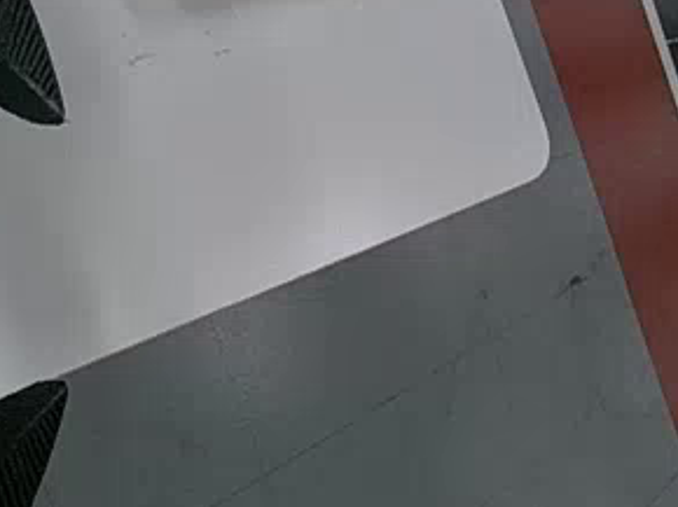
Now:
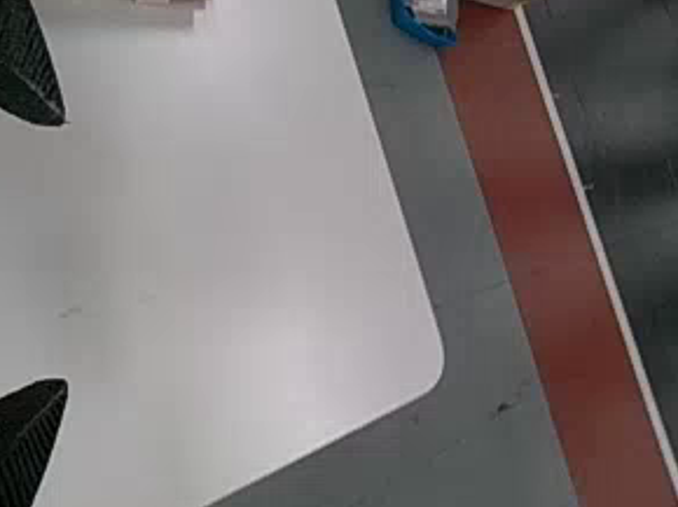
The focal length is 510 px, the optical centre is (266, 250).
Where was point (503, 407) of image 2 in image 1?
[577, 280]
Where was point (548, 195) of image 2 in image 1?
[625, 53]
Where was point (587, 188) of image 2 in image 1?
[672, 41]
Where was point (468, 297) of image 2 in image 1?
hidden
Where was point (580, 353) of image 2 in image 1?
[660, 224]
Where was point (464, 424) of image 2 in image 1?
[534, 297]
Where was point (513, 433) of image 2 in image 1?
[586, 305]
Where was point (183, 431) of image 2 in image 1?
[281, 196]
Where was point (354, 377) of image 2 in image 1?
[456, 157]
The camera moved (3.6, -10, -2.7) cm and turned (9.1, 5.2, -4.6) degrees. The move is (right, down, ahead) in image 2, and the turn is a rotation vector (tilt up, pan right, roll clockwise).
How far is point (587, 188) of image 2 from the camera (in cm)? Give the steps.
Same point in image 1: (672, 41)
Lens distortion: small
Without the rotation = (672, 41) rotated by (-9.1, -5.2, 4.6) degrees = (597, 168)
Shift in y = 168 - 188 = -20 px
Pixels from centre = 168 - 250 = -82 px
Depth = (focal length * move down - pixels from centre * move ahead) / shift = (510 * (-10) - (-82) * (-2.7)) / (-20) = (-5100 - 221.4) / (-20) = -5321.4 / (-20) = 266.1 cm
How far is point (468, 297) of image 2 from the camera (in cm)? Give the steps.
Same point in image 1: hidden, so can't triangulate
Estimated depth ~ 185.8 cm
